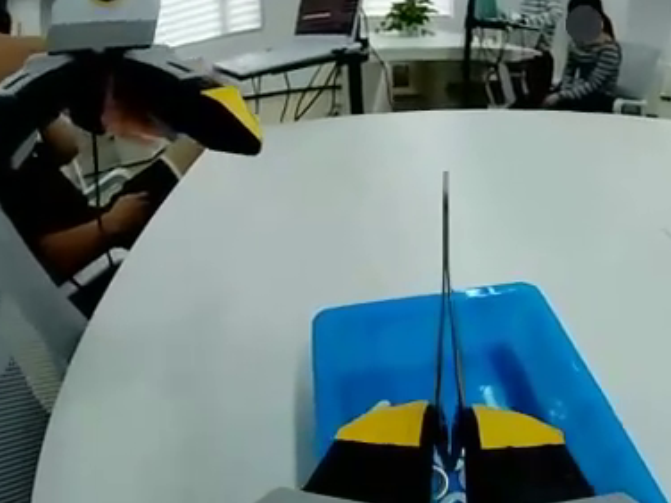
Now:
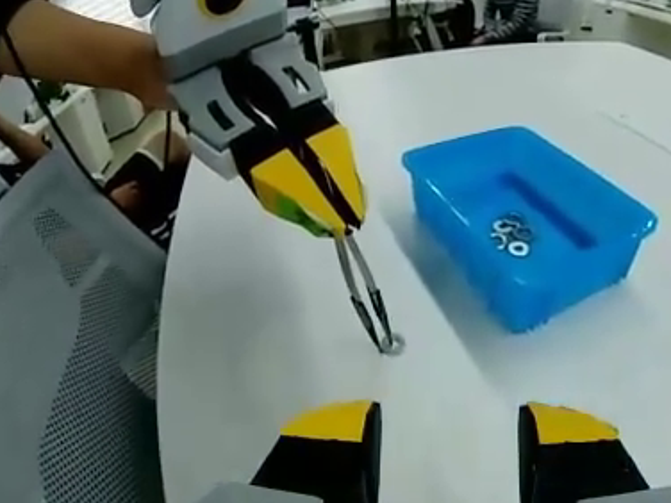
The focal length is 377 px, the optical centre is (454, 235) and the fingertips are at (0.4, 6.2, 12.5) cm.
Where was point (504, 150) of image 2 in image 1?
[502, 315]
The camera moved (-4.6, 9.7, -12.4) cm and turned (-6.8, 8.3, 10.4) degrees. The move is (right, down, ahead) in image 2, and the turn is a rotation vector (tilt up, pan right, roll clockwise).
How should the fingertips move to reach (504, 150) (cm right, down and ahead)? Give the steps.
Same point in image 1: (502, 315)
Lens distortion: small
With the camera's turn undone = (502, 315) rotated by (6.8, -8.3, -10.4) degrees = (456, 264)
Shift in y = 264 - 150 = 114 px
Pixels from centre = 264 - 235 = 29 px
Depth = (focal length · move down - pixels from centre · move ahead) / shift = (377 · 9.7 - 29 · (-12.4)) / 114 = (3656.9 - (-359.6)) / 114 = 4016.5 / 114 = 35.2 cm
Right of the camera ≈ 4.8 cm
Down from the camera ≈ -8.1 cm
From the fingertips = (right, down, depth) - fingertips = (4.8, -8.1, 35.2) - (0.4, 6.2, 12.5) = (4.4, -14.3, 22.7) cm
Between the fingers? no
